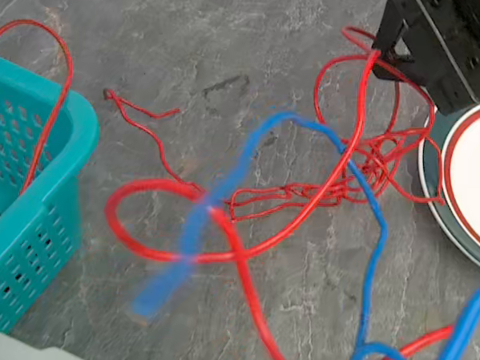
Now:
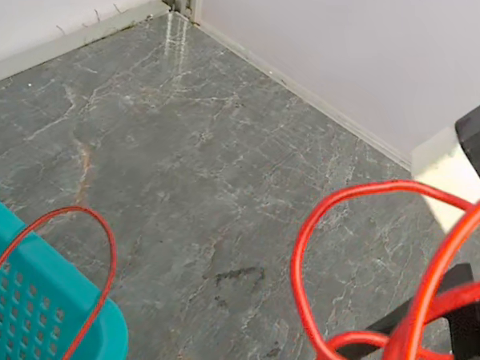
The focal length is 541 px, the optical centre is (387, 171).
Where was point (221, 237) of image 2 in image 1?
[201, 58]
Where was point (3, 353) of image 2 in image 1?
[20, 182]
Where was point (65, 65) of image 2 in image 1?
out of view
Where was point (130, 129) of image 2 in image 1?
out of view
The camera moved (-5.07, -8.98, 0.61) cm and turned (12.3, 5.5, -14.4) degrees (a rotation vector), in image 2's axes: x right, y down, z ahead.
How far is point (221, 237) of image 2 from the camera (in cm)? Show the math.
Match in image 1: (201, 58)
Lens distortion: small, but non-square pixels can throw off triangulation
Estimated depth ≈ 46.9 cm
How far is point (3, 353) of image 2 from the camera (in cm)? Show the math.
Match in image 1: (20, 182)
Lens distortion: small, but non-square pixels can throw off triangulation
Estimated depth ≈ 33.3 cm
